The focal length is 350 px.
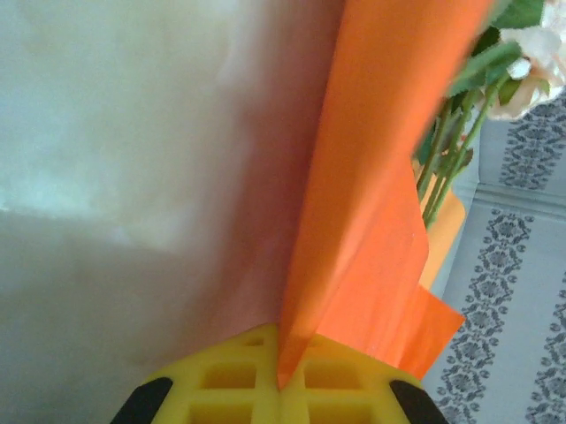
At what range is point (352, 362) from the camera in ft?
0.231

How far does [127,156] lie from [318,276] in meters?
0.047

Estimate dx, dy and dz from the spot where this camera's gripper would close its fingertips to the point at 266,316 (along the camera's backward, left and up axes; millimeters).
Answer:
(-25, 4, 0)

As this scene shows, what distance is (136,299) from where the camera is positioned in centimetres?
7.3

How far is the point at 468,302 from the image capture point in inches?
25.89

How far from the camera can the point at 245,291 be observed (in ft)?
0.344

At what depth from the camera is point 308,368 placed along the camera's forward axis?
0.231 ft

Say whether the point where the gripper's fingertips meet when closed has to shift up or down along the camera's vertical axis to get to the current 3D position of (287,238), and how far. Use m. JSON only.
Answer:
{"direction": "up", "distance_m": 0.026}

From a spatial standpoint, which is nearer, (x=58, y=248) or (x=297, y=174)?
(x=58, y=248)

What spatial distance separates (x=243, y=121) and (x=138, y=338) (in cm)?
5.6

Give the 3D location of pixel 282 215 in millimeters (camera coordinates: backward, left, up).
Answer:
(-112, -2, 0)

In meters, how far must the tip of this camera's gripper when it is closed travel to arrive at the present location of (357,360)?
0.028

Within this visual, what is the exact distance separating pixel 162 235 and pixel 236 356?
30 millimetres

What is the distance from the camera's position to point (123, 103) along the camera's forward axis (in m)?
0.060

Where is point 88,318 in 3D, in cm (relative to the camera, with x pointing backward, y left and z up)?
(-6.5, 3.5, -1.9)

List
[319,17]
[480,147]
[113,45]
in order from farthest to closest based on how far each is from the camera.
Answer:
[480,147], [319,17], [113,45]

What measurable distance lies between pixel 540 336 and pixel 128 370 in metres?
0.734

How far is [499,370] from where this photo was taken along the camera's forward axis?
0.606 meters

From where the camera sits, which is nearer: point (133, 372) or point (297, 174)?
point (133, 372)

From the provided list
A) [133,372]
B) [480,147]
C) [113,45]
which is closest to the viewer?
[113,45]

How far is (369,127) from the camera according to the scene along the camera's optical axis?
80 millimetres

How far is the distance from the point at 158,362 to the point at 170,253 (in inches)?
1.08

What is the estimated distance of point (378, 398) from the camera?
5.8cm

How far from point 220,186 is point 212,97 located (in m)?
0.021

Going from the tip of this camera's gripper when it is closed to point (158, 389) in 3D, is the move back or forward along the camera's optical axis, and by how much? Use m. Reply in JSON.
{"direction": "back", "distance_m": 0.034}

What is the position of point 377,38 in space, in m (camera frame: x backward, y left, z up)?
(-0.081, -0.024, 0.042)
